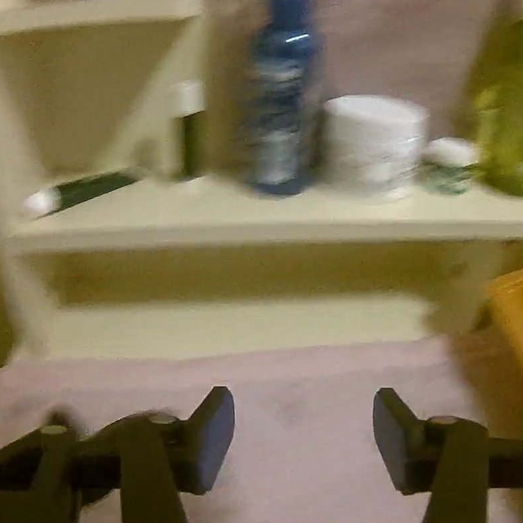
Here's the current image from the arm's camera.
[request] After a quarter turn to the right, which edge would the white jar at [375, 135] be closer to, the bottom or top?
[reply] bottom
[request] Someone directly in front of the camera, looking back at it, wants to face the white jar. Should they turn right or left?
[reply] left
